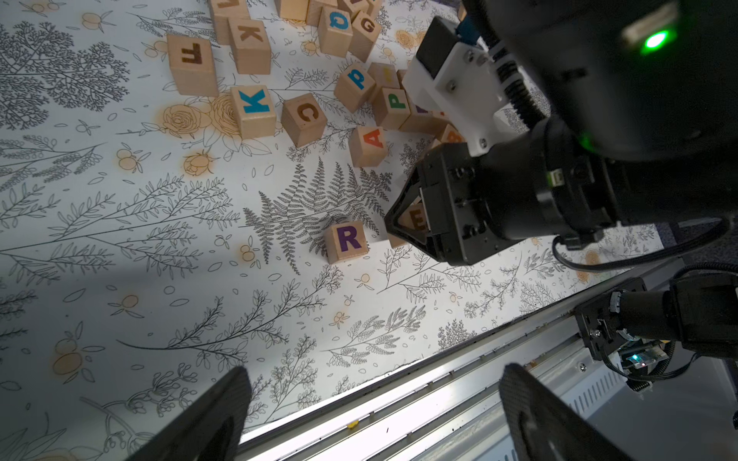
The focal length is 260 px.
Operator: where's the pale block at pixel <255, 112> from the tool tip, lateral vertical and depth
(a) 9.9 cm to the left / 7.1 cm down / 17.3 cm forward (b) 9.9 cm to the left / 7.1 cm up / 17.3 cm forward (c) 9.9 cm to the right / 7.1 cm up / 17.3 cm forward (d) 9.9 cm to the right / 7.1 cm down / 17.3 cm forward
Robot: b
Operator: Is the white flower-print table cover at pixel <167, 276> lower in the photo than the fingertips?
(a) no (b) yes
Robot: a
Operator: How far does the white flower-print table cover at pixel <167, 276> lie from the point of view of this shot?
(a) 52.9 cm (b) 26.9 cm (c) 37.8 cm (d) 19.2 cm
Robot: d
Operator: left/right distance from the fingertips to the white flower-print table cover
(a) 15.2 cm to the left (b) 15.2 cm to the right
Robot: a
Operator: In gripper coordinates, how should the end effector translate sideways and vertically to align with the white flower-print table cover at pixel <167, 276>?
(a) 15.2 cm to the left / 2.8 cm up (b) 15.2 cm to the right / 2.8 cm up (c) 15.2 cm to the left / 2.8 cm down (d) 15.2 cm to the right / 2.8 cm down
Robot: c
